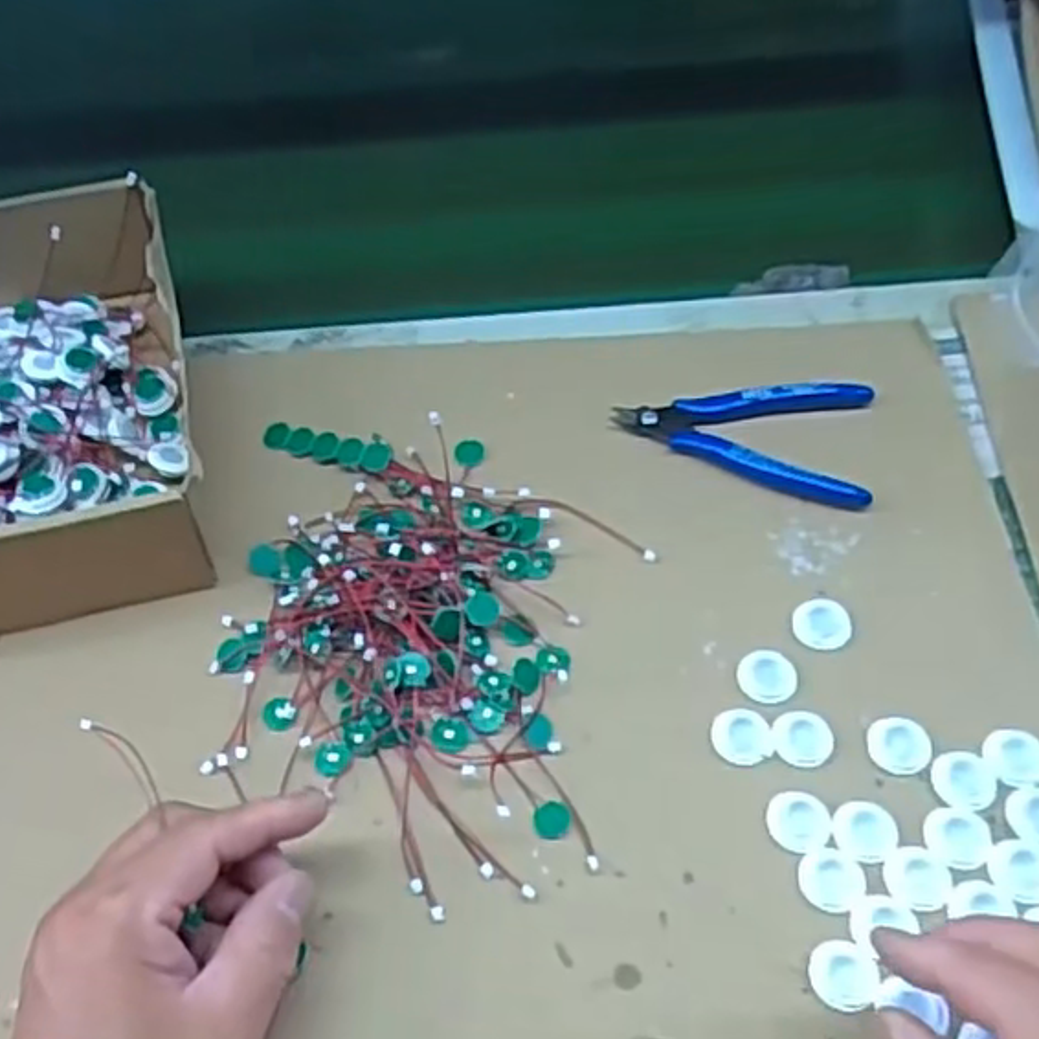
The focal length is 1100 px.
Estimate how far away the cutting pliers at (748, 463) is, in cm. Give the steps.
Edge pixels: (613, 413), (871, 501)
Physical size across the view ≈ 12.8 cm
Size in pixels = √((871 - 613)² + (501 - 413)²) = 273 px
Depth = focal length · physical size / size in pixels = 1100 · 12.8 / 273 = 51.6 cm
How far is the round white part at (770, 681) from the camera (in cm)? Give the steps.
Edge pixels: (735, 677), (798, 677)
Physical size across the view ≈ 2.6 cm
Size in pixels = 798 - 735 = 63 px
Depth = focal length · physical size / size in pixels = 1100 · 2.6 / 63 = 45.4 cm
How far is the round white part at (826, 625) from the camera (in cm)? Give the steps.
Edge pixels: (791, 625), (853, 625)
Physical size across the view ≈ 2.6 cm
Size in pixels = 853 - 791 = 62 px
Depth = focal length · physical size / size in pixels = 1100 · 2.6 / 62 = 46.1 cm
